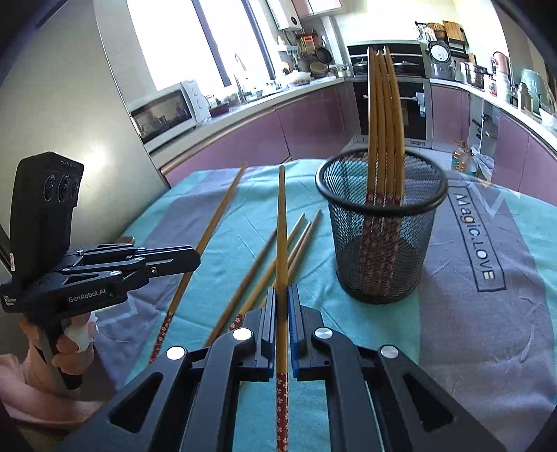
Depth of the spot at pixel (436, 163) from the viewer?
Approximately 109 millimeters.
Depth of the spot at pixel (176, 285) from the viewer?
Approximately 233 millimeters.
Depth of the spot at pixel (328, 266) from the viewer?
Approximately 195 millimeters.
Depth of the spot at pixel (182, 73) from the viewer?
Approximately 1056 millimeters.
Depth of the spot at pixel (269, 296) from the viewer?
Approximately 107 millimeters.
